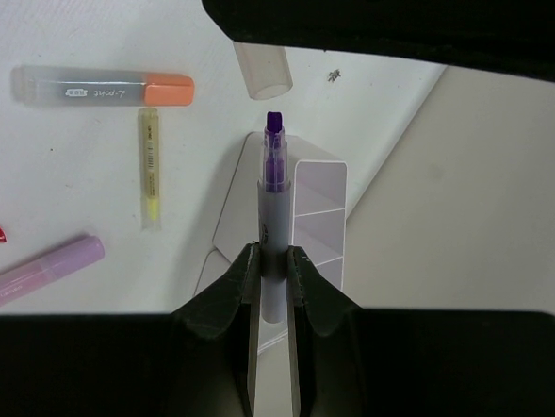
Judge whether the point at (406, 165) lies more than 90 cm away from the camera.
A. Yes
B. No

B

how far away is the point at (10, 70) from the camera in this shot
A. 45.6 cm
B. 21.1 cm

B

whats closer to the camera the point at (140, 198) or the point at (308, 106)
A. the point at (140, 198)
B. the point at (308, 106)

A

Looking at this photo, what's the depth of the point at (70, 120)?
A. 24.9 cm
B. 13.4 cm

A

